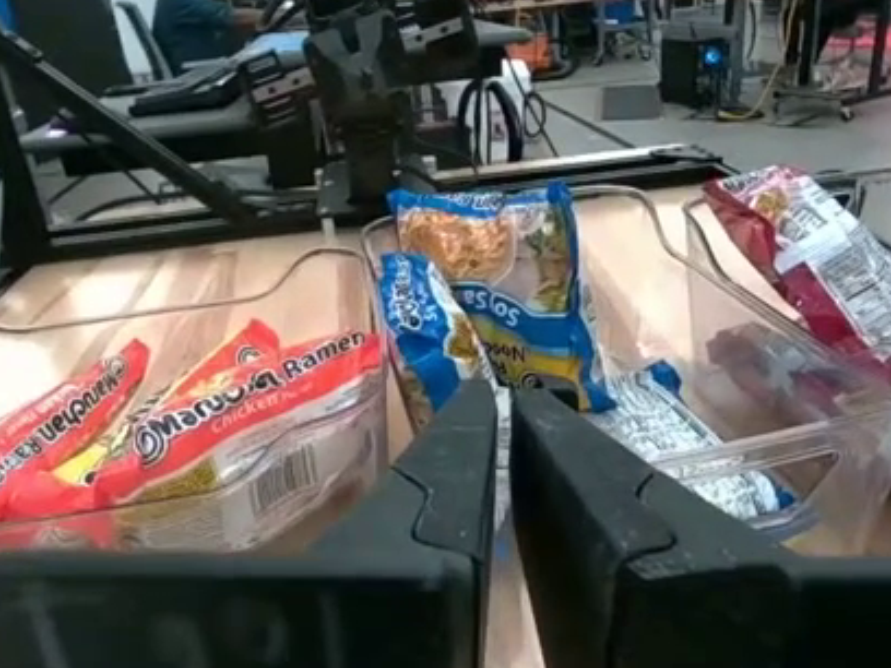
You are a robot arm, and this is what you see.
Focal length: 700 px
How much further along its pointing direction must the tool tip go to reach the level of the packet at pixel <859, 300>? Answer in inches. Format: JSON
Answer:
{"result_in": 6.7}
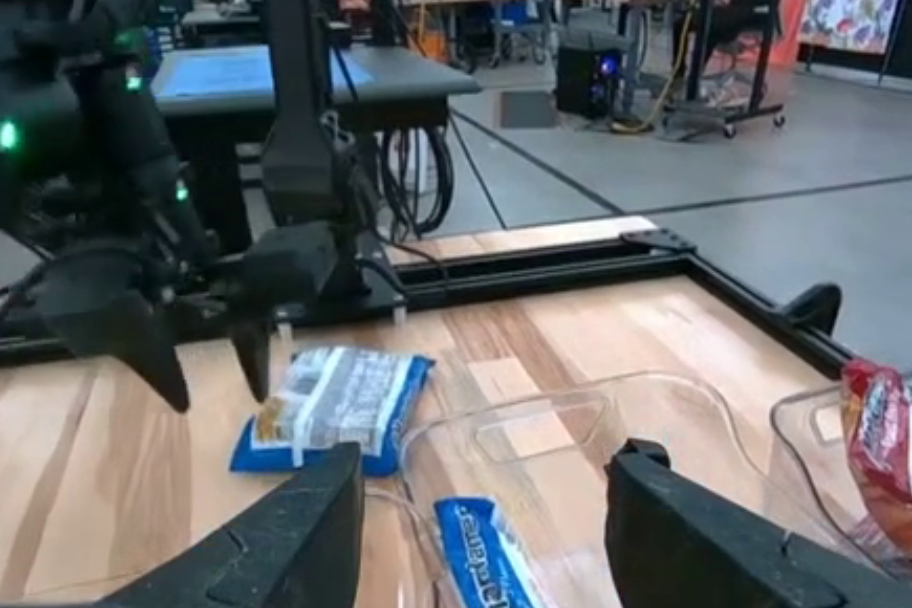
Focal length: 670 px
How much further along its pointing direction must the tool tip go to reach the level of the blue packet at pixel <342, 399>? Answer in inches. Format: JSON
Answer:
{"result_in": 13.4}
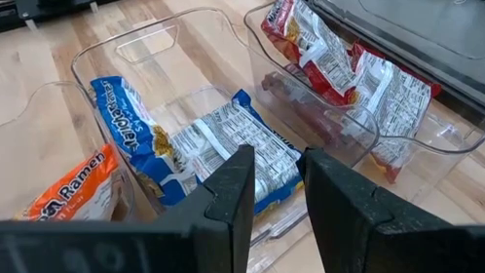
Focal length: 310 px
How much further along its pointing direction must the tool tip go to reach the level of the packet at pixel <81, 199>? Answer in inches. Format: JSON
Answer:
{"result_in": 4.0}
